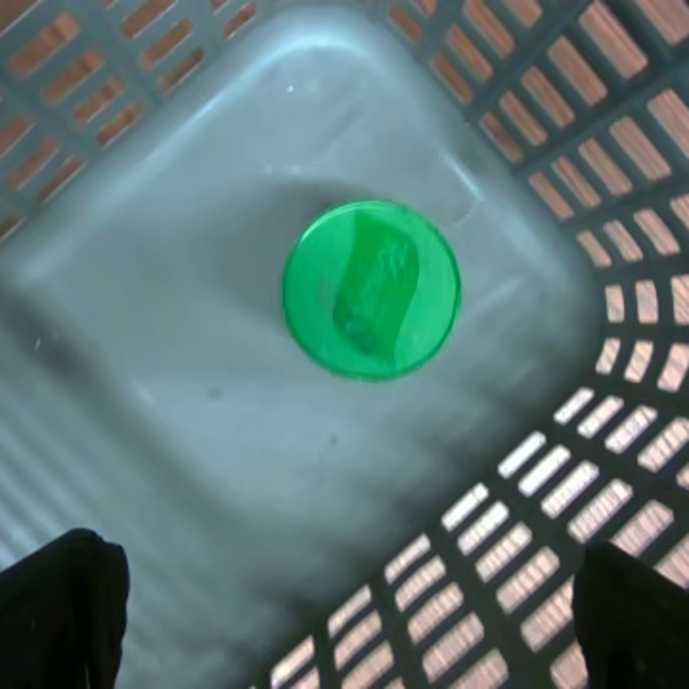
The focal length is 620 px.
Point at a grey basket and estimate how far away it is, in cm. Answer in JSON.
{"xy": [46, 389], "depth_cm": 29.9}
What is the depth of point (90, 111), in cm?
25.0
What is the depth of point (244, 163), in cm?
30.0
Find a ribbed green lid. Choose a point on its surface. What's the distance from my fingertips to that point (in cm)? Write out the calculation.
Where the fingertips would meet: pixel (342, 566), depth ≈ 9.5 cm
Ribbed green lid: pixel (370, 278), depth ≈ 22.2 cm
Ahead = object depth - fingertip depth = 22.2 - 9.5 = 12.7 cm
Right of the fingertips ≈ 0.9 cm
Down from the fingertips ≈ -5.8 cm
Straight-line distance = sqrt(ahead^2 + right^2 + down^2) = sqrt(12.7^2 + 0.9^2 + (-5.8)^2) = 14.0 cm
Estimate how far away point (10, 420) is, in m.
0.298
